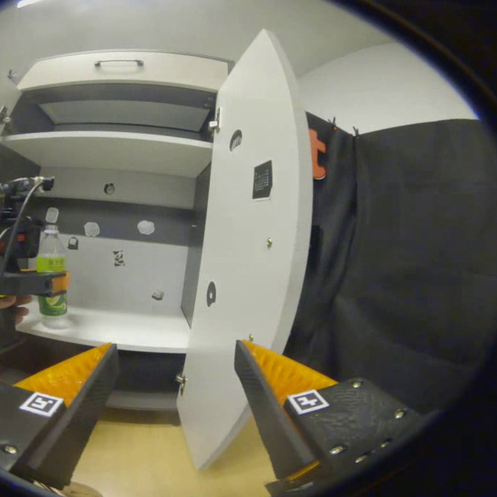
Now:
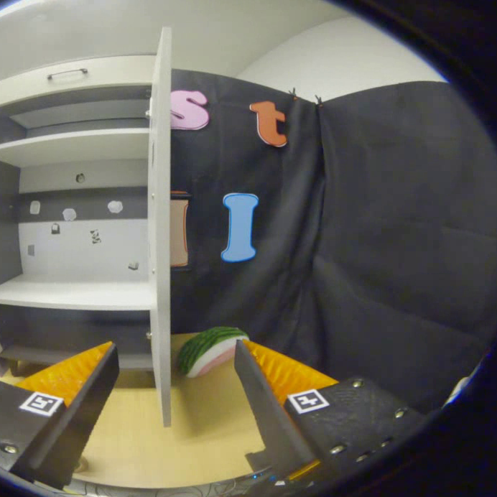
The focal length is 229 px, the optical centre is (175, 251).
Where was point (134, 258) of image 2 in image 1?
[160, 288]
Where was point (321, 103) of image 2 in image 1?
[358, 135]
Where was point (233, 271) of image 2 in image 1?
hidden
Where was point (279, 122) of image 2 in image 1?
[320, 152]
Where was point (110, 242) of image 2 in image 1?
[135, 266]
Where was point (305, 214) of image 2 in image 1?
[334, 251]
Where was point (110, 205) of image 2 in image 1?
[140, 225]
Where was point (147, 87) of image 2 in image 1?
[210, 95]
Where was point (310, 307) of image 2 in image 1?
[324, 344]
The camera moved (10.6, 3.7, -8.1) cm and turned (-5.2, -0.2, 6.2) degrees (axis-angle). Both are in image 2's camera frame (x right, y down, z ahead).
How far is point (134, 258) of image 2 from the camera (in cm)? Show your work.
Same point in image 1: (160, 288)
Lens distortion: too large to triangulate
Depth by eye ≈ 78.8 cm
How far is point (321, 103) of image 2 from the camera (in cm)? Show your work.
Same point in image 1: (358, 135)
Lens distortion: too large to triangulate
Depth by eye ≈ 76.4 cm
